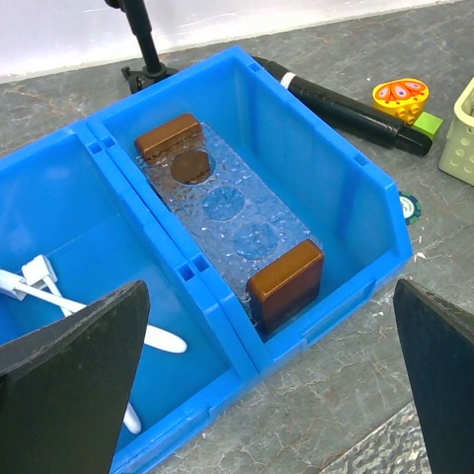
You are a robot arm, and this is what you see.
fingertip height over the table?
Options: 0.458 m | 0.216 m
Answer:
0.216 m
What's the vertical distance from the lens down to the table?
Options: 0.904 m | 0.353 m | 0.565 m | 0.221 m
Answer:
0.353 m
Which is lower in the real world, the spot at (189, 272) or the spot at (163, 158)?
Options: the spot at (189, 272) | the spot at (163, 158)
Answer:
the spot at (163, 158)
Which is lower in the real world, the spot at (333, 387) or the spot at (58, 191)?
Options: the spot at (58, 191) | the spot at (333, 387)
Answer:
the spot at (333, 387)
